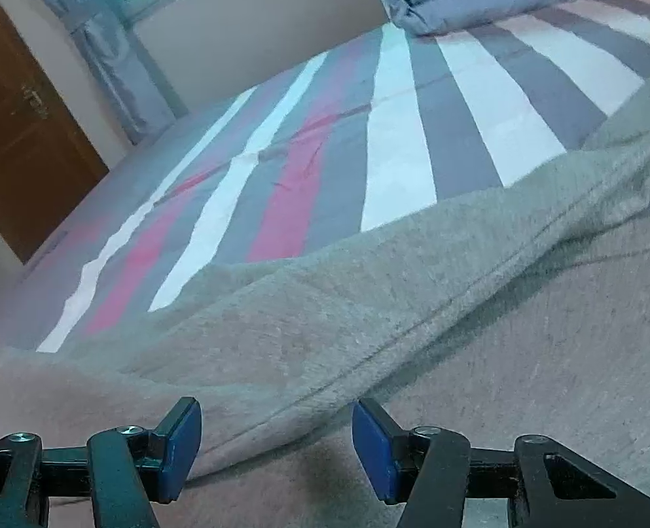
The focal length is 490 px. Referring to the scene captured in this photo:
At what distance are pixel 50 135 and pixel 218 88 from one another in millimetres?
779

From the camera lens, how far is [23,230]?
2058mm

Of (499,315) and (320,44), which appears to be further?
(320,44)

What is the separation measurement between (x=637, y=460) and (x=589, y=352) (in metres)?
0.053

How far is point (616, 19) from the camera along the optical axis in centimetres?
44.9

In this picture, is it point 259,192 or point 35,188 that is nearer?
point 259,192

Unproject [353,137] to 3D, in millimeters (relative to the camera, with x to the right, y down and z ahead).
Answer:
(29, -127, 480)

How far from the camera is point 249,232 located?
41.5 cm

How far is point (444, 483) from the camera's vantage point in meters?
0.075

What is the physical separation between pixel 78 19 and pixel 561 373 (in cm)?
180.1

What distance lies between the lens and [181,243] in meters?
0.480

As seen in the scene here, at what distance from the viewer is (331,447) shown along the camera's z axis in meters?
0.183

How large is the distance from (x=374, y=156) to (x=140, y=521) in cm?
38.8

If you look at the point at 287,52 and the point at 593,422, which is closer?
the point at 593,422

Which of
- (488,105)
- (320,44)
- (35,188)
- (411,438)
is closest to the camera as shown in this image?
(411,438)

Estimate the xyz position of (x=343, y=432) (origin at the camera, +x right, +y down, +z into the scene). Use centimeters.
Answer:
(0.8, 6.6, 18.3)

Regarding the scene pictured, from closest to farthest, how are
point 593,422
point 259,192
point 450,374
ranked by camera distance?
point 593,422 → point 450,374 → point 259,192

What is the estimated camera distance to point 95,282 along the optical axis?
52.7 cm

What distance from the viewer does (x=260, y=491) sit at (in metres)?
0.186

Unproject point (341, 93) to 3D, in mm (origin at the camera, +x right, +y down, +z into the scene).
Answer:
(26, -236, 649)

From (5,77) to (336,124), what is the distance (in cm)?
183.4

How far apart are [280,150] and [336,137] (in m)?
0.083

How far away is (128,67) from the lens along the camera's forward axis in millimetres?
1526
